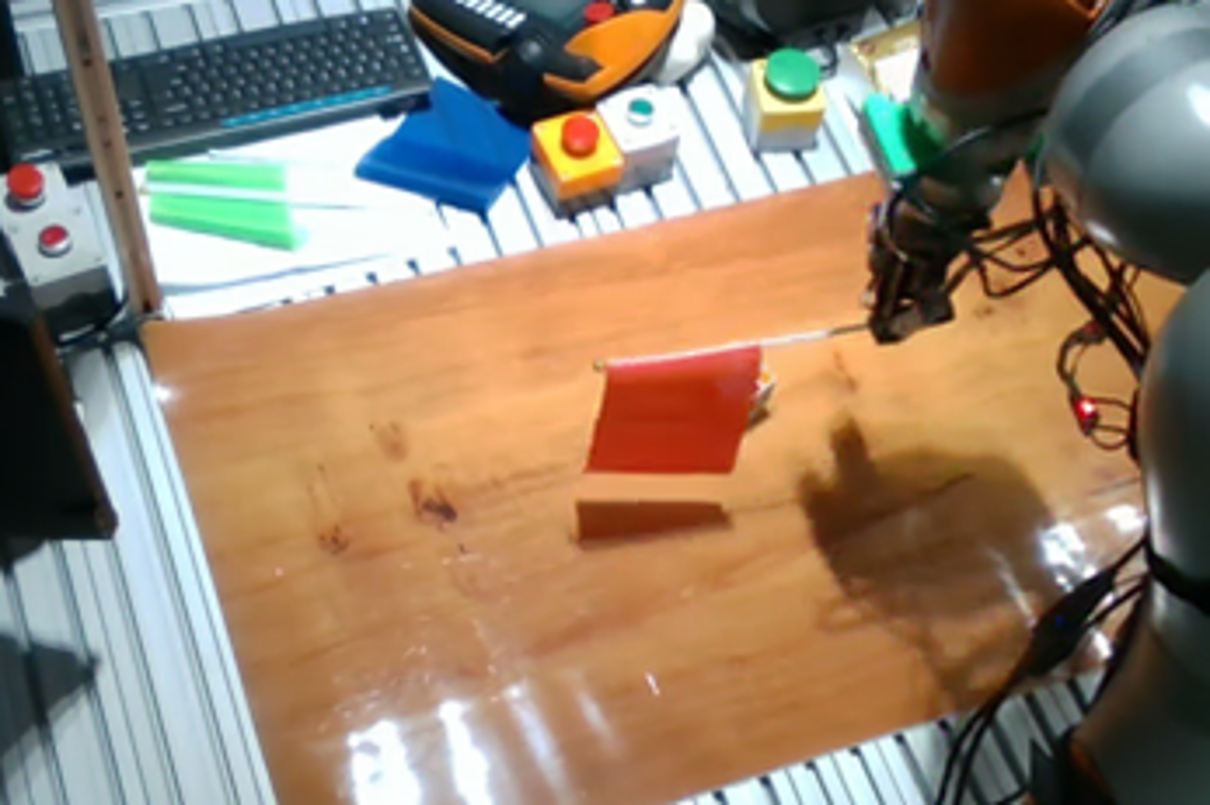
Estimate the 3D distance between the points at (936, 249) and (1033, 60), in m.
0.211
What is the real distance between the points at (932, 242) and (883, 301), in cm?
12.5
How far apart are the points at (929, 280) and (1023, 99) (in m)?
0.205
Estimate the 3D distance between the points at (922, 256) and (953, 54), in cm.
20.6
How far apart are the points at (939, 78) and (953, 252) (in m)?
0.179
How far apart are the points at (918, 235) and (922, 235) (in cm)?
0.3
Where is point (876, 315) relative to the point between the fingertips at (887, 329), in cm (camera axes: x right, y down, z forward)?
-1.1, -1.1, -1.0
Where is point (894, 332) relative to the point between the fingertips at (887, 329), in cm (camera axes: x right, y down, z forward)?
0.0, 0.7, -2.9
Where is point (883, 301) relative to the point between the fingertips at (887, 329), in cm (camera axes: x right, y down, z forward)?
-0.8, -2.1, -2.5
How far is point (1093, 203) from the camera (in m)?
0.912
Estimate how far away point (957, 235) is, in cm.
122.8
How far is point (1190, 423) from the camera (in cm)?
77.5
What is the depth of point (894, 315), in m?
1.329
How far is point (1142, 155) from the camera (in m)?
0.878
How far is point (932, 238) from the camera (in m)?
1.229
